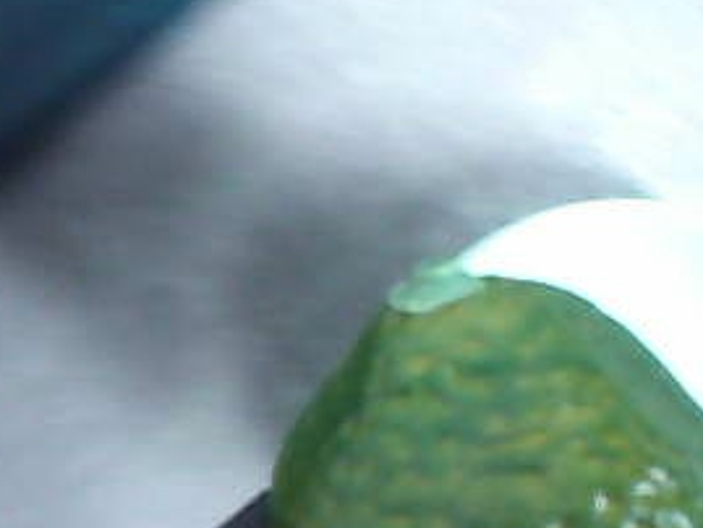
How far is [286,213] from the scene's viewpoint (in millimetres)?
289

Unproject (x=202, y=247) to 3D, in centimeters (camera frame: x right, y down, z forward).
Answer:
(-3.4, -0.4, 28.5)

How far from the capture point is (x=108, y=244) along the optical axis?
282 millimetres

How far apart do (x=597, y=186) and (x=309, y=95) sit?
77mm

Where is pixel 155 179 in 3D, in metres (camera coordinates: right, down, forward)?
(-0.045, -0.020, 0.286)

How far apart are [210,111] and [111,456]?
0.083 metres

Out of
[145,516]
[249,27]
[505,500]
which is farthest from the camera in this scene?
[249,27]

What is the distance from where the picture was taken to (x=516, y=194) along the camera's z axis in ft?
0.982

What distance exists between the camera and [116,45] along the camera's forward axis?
28.8cm

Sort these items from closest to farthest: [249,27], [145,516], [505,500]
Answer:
[505,500]
[145,516]
[249,27]

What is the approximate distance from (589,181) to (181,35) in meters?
0.108

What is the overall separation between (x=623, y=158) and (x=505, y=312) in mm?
206

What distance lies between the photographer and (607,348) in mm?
108

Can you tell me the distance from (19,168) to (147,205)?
0.029 meters

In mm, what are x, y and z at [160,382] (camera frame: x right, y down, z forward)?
(-42, 27, 279)

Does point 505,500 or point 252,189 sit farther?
point 252,189

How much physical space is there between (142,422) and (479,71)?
11.9cm

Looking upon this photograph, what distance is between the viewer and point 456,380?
10.4cm

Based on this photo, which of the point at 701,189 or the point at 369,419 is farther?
the point at 701,189

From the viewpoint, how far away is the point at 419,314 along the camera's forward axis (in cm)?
11.2

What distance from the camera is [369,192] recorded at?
29.4 cm

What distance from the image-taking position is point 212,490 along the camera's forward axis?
277mm

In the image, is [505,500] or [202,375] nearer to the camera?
[505,500]
